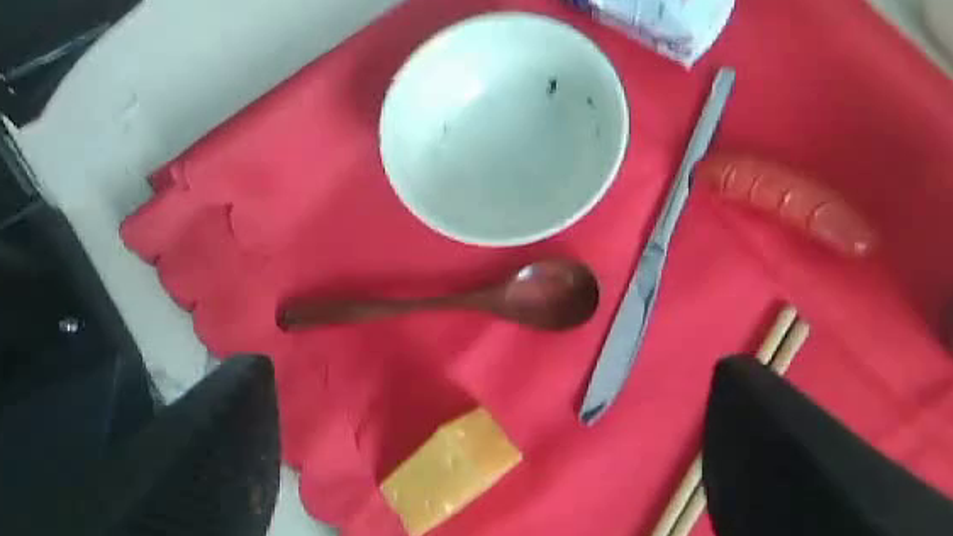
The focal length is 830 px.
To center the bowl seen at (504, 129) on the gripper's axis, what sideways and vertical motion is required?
right by 1.2 cm, down by 6.5 cm
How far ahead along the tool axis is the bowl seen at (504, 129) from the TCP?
35.9 cm
